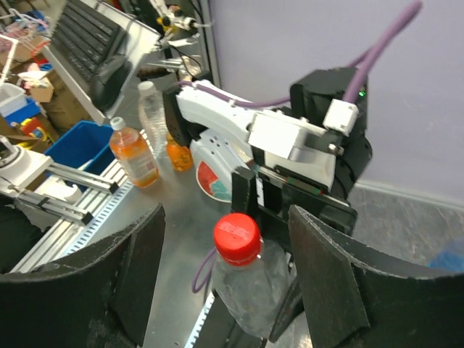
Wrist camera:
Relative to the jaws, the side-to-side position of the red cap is 0.6cm right.
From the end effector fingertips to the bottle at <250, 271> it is 6.5cm.
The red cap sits 17.6cm from the camera.
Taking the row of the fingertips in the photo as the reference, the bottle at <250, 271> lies below it.
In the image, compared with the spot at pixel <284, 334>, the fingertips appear higher.
